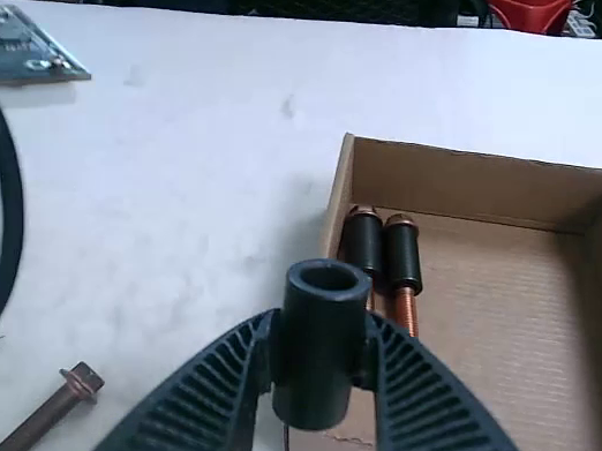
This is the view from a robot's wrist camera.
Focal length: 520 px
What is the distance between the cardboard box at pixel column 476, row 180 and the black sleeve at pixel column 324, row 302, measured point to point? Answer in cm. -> 18.6 cm
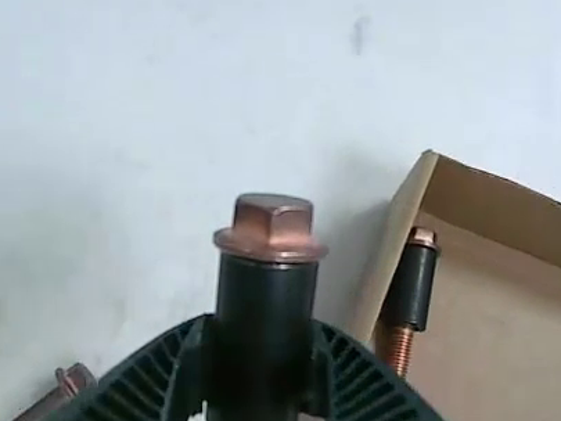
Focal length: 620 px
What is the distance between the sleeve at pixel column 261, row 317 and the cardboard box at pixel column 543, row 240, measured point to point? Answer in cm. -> 19.8 cm
